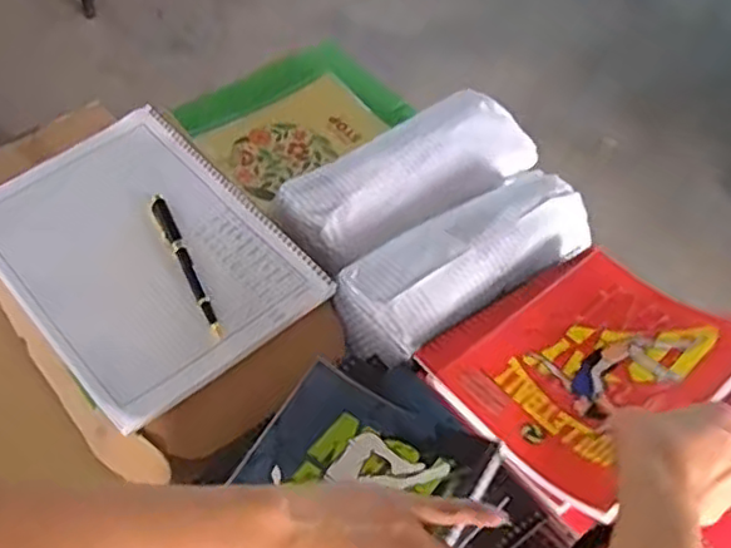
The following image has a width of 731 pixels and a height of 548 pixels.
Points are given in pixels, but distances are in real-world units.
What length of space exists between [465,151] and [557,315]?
212 millimetres

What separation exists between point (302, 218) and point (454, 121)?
0.201m

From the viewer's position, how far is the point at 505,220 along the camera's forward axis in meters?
0.683

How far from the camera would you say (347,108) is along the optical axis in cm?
89.1

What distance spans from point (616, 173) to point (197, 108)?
1962mm

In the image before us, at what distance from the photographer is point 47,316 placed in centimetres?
62.2

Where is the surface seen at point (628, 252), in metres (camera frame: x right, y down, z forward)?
(0.779, -0.060, 2.470)

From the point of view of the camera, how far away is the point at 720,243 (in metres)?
2.435

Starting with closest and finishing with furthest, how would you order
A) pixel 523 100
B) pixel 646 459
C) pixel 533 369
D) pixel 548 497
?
1. pixel 646 459
2. pixel 548 497
3. pixel 533 369
4. pixel 523 100

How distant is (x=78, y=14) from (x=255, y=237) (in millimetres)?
2281

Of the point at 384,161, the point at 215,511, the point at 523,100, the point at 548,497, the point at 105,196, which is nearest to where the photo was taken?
the point at 215,511

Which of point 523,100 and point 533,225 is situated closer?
point 533,225

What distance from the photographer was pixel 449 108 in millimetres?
788

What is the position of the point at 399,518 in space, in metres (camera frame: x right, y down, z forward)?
(0.015, 0.127, 0.386)

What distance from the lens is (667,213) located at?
98.49 inches

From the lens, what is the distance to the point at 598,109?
2.595 metres

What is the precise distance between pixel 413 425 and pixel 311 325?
13.3 centimetres

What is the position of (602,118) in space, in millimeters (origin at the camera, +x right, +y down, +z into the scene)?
(732, -496, 2594)

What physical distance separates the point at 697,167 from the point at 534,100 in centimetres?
53.4

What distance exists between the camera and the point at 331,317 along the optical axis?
0.630m

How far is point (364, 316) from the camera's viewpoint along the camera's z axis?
61.2 cm

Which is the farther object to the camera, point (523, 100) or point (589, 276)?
point (523, 100)

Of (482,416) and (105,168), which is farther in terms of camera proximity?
(105,168)
